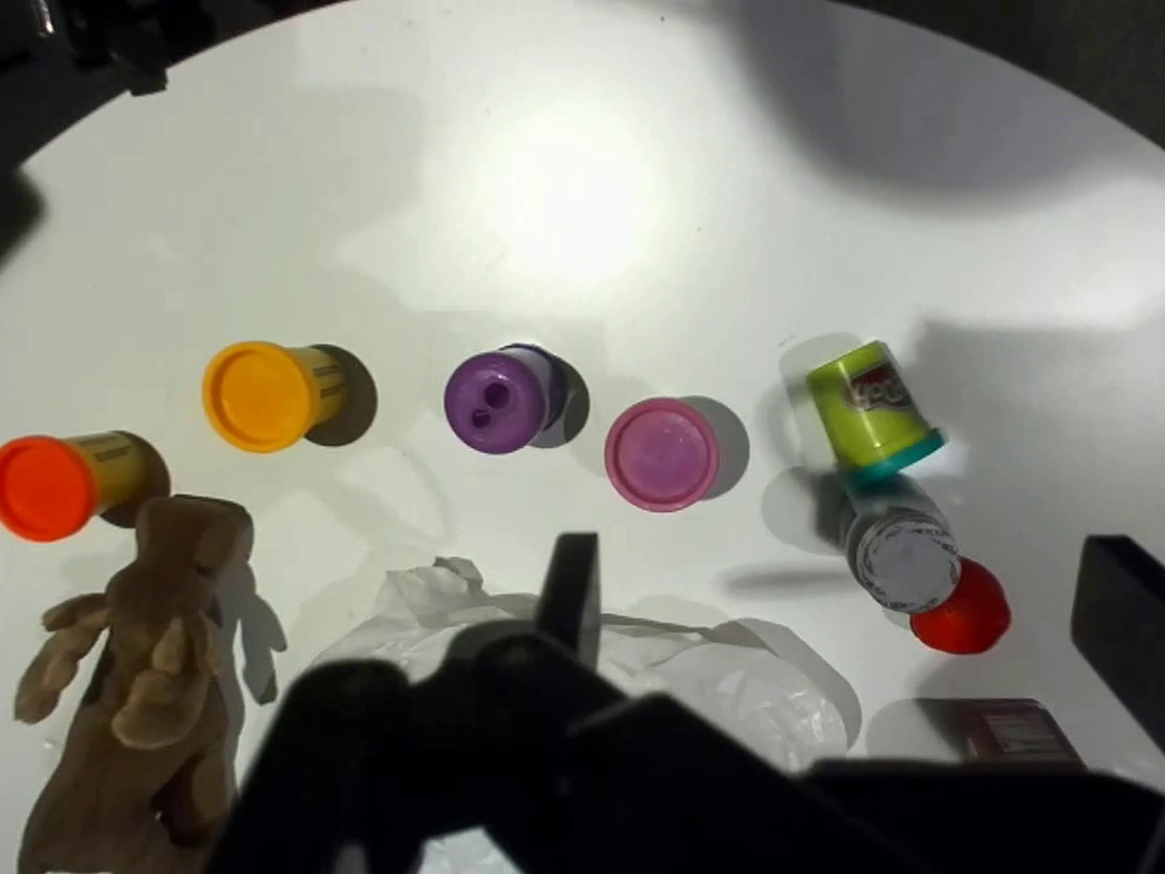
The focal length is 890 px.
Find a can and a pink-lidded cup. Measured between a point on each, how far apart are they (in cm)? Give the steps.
Can: pixel (882, 435), depth: about 38.1 cm
Pink-lidded cup: pixel (661, 441), depth: about 38.7 cm
Gap in the image plane: about 9.5 cm
Depth gap = 38.7 - 38.1 = 0.6 cm
Total distance = sqrt(gap in the image plane^2 + depth gap^2) = sqrt(9.5^2 + 0.6^2) = 9.5 cm
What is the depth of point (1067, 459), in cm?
42.2
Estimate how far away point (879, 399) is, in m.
0.389
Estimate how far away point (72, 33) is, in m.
0.390
